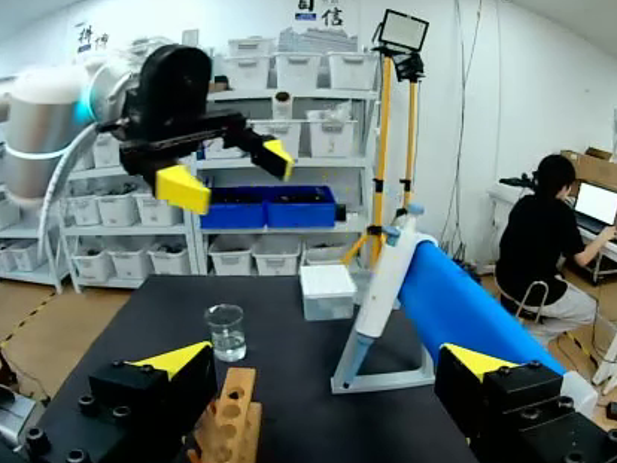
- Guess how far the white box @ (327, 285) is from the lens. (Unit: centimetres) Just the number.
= 64.0
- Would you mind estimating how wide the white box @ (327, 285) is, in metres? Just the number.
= 0.103
